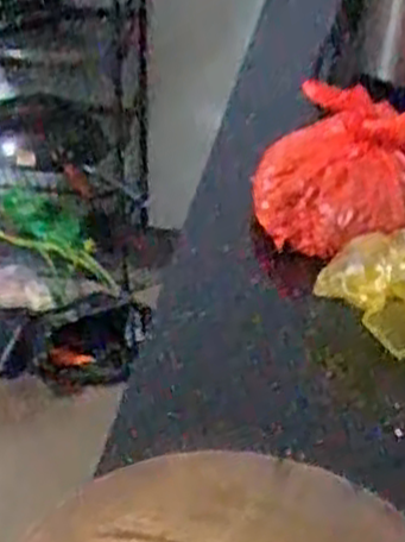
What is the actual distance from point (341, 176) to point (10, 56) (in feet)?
3.73

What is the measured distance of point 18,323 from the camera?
2.08 meters

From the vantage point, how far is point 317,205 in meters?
1.05

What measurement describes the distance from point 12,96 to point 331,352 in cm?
128.0

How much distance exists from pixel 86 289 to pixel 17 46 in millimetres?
513

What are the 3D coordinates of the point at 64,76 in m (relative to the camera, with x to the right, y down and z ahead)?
(-0.311, -0.428, 2.153)

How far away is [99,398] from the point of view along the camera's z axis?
198.1 cm

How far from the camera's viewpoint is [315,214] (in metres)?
1.04

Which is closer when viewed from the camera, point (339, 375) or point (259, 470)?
point (259, 470)

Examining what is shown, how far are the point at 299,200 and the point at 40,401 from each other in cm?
111.1

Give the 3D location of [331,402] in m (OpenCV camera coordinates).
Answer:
(0.137, 0.139, 0.961)

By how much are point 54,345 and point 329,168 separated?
1094mm

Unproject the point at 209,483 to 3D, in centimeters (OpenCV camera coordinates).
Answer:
(0.6, 16.8, 71.2)

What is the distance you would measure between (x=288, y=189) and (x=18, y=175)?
1228 millimetres

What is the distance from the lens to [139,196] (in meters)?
2.19

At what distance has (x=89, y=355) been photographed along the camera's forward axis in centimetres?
201.7

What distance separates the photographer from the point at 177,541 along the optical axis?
670 millimetres

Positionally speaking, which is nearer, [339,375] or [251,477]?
[251,477]

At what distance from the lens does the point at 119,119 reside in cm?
232.7

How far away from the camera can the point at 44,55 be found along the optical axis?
205.5cm
